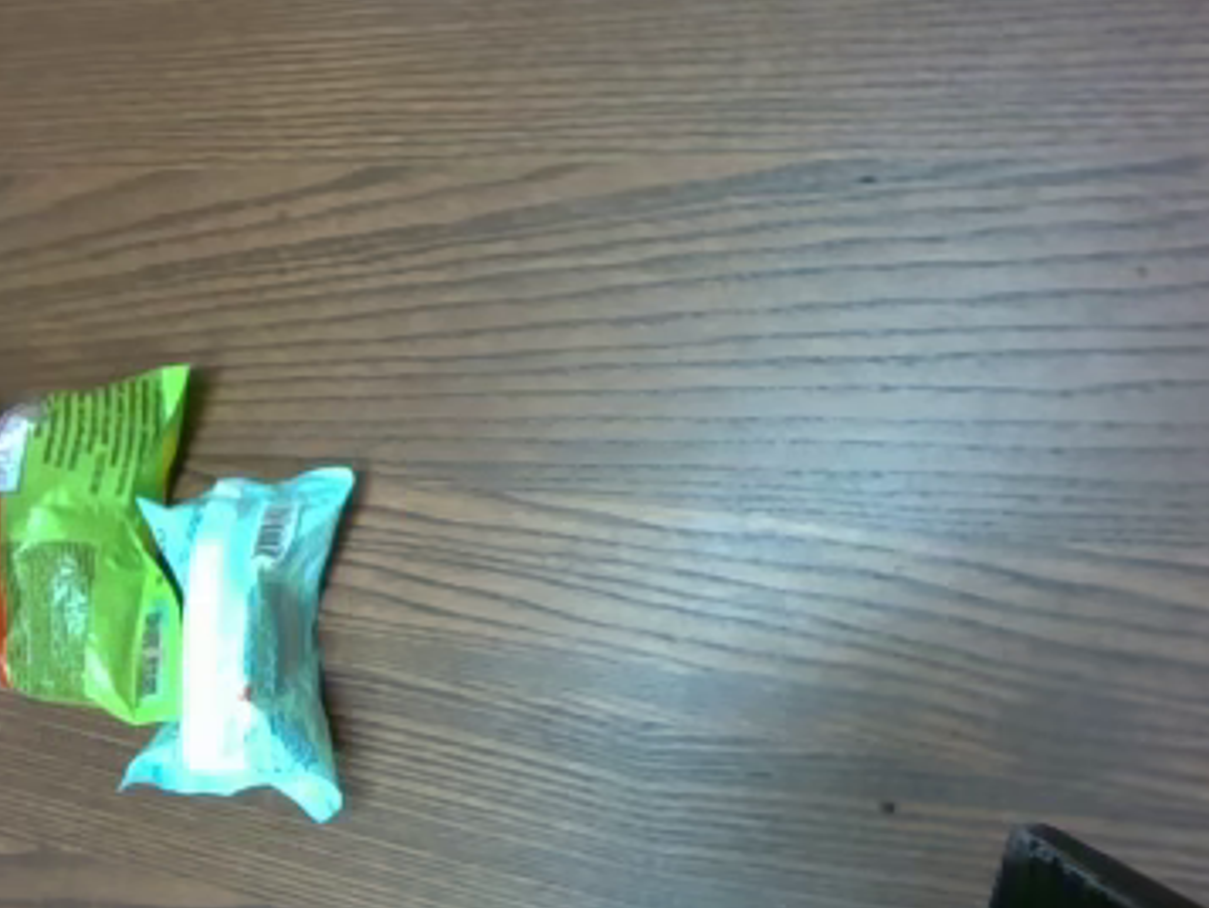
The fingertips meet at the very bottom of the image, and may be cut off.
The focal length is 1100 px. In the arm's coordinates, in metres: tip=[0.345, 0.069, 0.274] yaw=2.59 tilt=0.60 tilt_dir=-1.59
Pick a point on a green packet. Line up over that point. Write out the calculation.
Green packet: at (35, 591)
Going straight down, the gripper lands at: (734, 651)
Offset right in the image ≈ -0.255 m
Offset up in the image ≈ 0.017 m
Image right, in the arm's axes = (cos(yaw), sin(yaw)) = (cos(2.59), sin(2.59)) = (-0.852, 0.524)
Image up, in the arm's axes = (-sin(yaw), cos(yaw)) = (-0.524, -0.852)
Move = offset right × image right + offset up × image up = -0.255 × (-0.852, 0.524) + 0.017 × (-0.524, -0.852) = (0.208, -0.148) m
Target = tip + move = (0.345, 0.069) + (0.208, -0.148) = (0.553, -0.079) m
Length of the move = √(0.208² + (-0.148)²) = 0.255 m
Lined up already (within 0.02 m)? 0.255 ≥ 0.02, so no
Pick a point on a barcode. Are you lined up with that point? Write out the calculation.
Barcode: at (276, 523)
Going straight down, the gripper lands at: (734, 651)
Offset right in the image ≈ -0.154 m
Offset up in the image ≈ 0.042 m
Image right, in the arm's axes = (cos(yaw), sin(yaw)) = (cos(2.59), sin(2.59)) = (-0.852, 0.524)
Image up, in the arm's axes = (-sin(yaw), cos(yaw)) = (-0.524, -0.852)
Move = offset right × image right + offset up × image up = -0.154 × (-0.852, 0.524) + 0.042 × (-0.524, -0.852) = (0.109, -0.116) m
Target = tip + move = (0.345, 0.069) + (0.109, -0.116) = (0.454, -0.047) m
Length of the move = √(0.109² + (-0.116)²) = 0.159 m
Lined up (within 0.02 m)? 0.159 ≥ 0.02, so no
